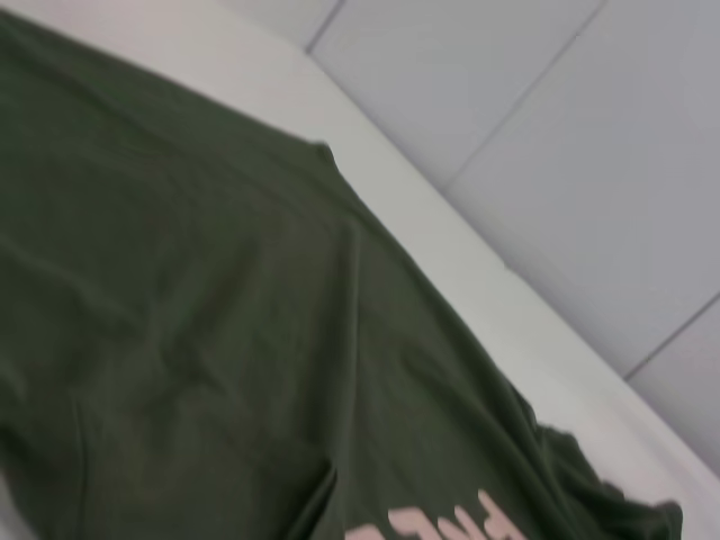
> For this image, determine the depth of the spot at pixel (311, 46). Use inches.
Close to 50.1 in.
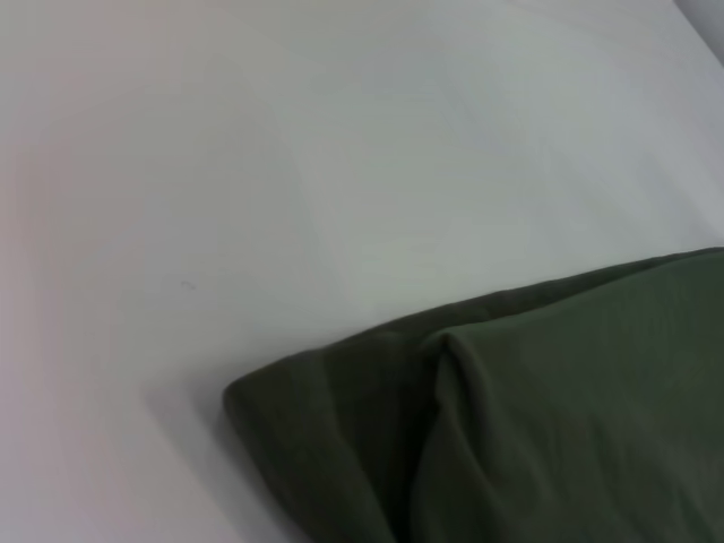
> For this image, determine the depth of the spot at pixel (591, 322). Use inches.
Close to 13.0 in.
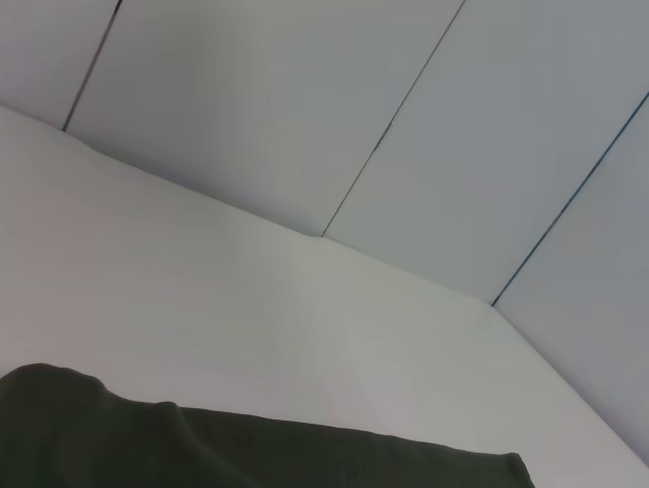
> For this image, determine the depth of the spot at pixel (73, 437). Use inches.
Close to 14.4 in.
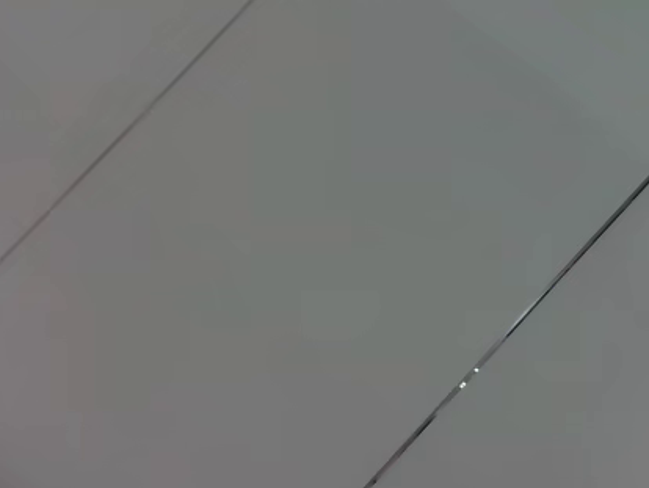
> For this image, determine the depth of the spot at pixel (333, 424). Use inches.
Close to 32.6 in.
